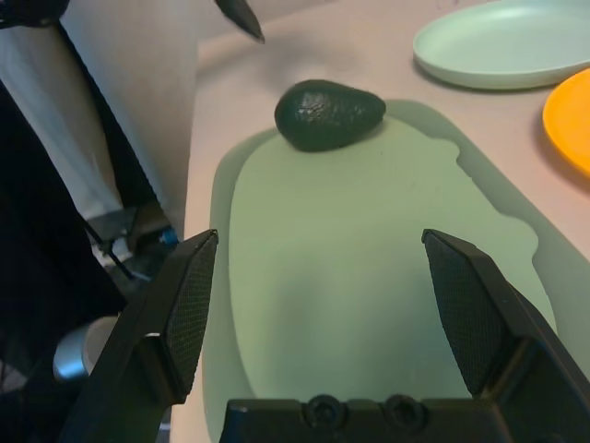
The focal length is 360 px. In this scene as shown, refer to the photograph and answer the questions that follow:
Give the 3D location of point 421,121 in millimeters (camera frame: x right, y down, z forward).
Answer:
(122, -93, 334)

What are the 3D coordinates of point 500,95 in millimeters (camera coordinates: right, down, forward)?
(197, -119, 337)

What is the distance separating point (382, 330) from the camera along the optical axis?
0.655 ft

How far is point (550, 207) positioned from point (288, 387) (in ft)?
0.652

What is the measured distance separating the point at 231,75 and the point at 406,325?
1.489ft

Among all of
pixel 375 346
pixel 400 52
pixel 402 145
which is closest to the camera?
pixel 375 346

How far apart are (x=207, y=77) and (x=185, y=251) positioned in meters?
0.504

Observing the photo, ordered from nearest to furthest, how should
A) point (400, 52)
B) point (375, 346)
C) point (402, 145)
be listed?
point (375, 346), point (402, 145), point (400, 52)

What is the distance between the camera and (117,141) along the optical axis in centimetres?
115.6

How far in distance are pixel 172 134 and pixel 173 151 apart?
2.40 inches

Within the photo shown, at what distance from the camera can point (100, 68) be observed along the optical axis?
0.980 m

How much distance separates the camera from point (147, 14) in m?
0.897

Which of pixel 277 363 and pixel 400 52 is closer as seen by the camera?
pixel 277 363

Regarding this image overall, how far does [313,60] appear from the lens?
497 mm

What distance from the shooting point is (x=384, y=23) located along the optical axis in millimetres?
539

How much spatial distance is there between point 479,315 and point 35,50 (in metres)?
1.116

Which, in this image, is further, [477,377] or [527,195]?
[527,195]

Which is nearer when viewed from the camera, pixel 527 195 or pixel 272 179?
pixel 527 195

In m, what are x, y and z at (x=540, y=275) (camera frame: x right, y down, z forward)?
(0.139, 0.030, 0.200)

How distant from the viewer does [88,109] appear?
1069mm

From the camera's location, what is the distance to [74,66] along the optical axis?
1008 mm

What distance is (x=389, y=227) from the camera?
250 millimetres

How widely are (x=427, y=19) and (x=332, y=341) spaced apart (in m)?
0.498
